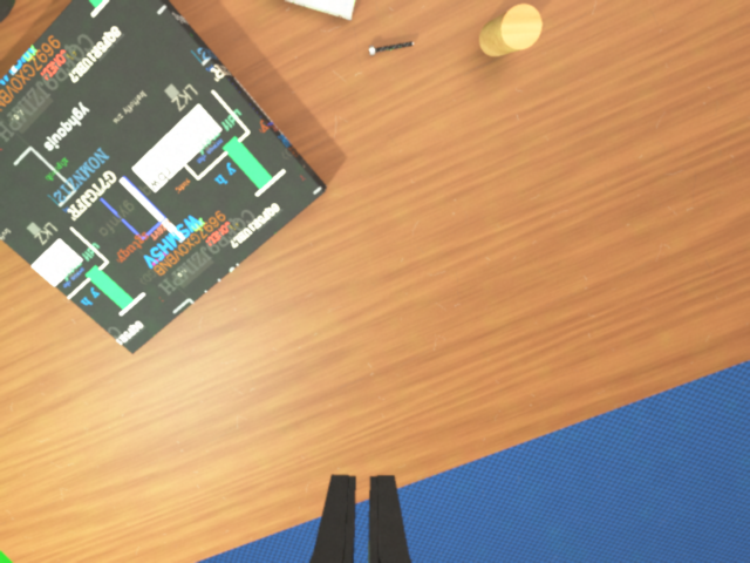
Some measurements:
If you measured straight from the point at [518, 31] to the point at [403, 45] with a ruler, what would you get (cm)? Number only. 9
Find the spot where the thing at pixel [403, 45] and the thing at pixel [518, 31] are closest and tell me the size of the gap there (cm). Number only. 5
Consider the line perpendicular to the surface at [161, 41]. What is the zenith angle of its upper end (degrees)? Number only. 0
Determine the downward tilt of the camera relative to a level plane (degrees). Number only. 69
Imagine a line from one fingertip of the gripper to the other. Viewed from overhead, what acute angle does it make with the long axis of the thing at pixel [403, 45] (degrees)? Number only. 11
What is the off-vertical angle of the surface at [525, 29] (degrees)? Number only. 90
